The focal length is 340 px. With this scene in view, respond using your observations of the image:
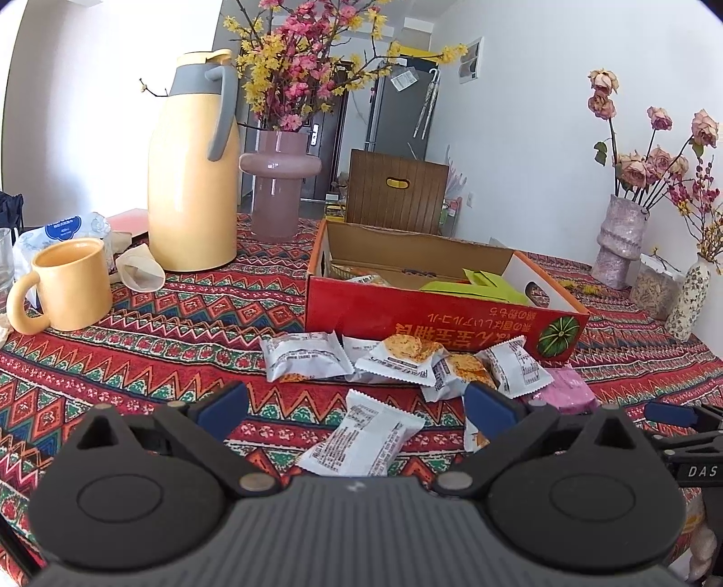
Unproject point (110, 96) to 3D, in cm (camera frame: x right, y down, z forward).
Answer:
(-215.8, -178.7, 193.8)

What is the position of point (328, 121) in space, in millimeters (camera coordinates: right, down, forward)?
(-417, -2588, 4363)

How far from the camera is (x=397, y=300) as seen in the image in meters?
0.310

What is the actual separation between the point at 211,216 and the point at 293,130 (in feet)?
0.681

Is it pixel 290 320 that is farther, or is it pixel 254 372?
pixel 290 320

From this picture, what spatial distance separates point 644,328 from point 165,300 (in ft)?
2.742

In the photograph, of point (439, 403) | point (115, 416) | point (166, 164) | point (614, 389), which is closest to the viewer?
point (115, 416)

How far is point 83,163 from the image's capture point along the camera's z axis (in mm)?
2170

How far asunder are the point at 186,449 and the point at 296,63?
0.496 meters

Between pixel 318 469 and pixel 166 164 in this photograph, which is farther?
pixel 166 164

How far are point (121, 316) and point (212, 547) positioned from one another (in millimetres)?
362

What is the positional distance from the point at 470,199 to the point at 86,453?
220.3 cm

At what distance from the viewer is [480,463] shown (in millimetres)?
65

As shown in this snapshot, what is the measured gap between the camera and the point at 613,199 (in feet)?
2.180

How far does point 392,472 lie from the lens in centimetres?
20.6

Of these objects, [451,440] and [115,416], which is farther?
[451,440]

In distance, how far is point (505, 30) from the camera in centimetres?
139.2

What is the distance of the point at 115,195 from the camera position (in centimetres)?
237.5

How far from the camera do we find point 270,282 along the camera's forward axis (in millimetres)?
437

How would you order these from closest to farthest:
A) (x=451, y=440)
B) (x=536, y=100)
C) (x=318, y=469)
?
1. (x=318, y=469)
2. (x=451, y=440)
3. (x=536, y=100)

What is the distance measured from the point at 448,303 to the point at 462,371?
68 mm

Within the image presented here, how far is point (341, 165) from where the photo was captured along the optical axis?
14.959 ft

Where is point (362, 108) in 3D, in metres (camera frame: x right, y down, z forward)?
(0.073, -2.615, 4.060)
